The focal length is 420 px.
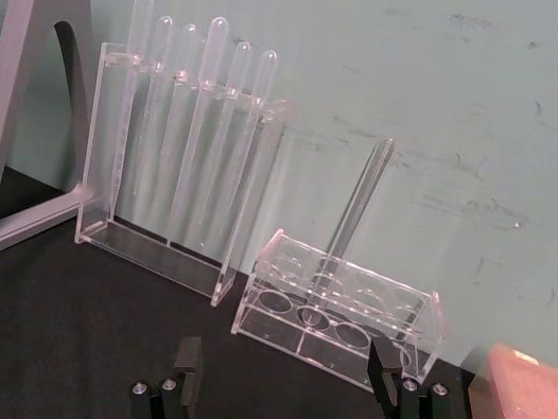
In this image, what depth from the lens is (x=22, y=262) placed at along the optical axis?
346mm

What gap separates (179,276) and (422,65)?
0.928 feet

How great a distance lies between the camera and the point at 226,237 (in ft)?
1.431

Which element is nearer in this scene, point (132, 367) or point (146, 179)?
point (132, 367)

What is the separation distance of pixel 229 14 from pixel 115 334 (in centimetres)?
28.6

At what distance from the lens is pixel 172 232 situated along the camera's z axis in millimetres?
449

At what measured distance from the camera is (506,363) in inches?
13.56

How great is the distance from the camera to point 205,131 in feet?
1.316

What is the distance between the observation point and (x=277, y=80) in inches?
14.81

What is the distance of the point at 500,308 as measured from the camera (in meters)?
0.381

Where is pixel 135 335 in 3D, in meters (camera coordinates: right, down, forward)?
(-0.110, 0.096, 0.312)

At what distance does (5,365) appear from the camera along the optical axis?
25.5 cm

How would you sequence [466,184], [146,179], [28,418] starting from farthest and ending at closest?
[146,179], [466,184], [28,418]

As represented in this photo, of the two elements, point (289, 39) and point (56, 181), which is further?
point (56, 181)

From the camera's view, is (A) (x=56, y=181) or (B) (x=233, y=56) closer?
(B) (x=233, y=56)

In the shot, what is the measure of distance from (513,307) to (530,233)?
2.79 inches

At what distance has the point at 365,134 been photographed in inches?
14.52

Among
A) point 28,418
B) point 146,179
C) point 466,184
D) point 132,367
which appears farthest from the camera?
point 146,179

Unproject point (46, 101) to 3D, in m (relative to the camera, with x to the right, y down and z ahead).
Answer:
(-0.258, -0.120, 0.454)

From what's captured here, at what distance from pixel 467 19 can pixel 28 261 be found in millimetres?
406

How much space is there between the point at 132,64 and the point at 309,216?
0.682ft

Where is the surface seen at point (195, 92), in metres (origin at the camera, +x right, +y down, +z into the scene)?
(-0.078, -0.110, 0.392)

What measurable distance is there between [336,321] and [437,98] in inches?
8.59
